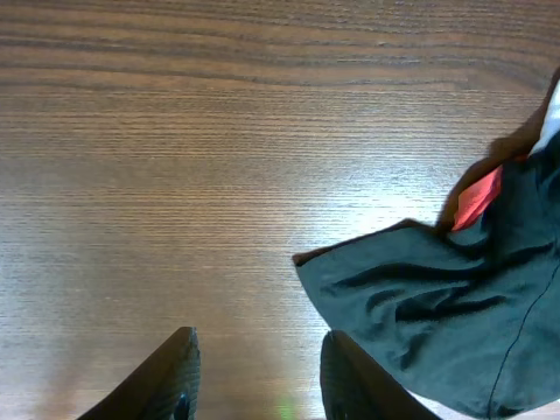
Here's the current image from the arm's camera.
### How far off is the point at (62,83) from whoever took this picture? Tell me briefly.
The point at (62,83) has a depth from the camera of 7.6 inches.

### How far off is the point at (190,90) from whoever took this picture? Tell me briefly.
The point at (190,90) has a depth from the camera of 7.9 inches.

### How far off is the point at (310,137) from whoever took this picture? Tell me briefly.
The point at (310,137) has a depth from the camera of 8.6 inches.

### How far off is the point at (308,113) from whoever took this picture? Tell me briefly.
The point at (308,113) has a depth from the camera of 8.3 inches.

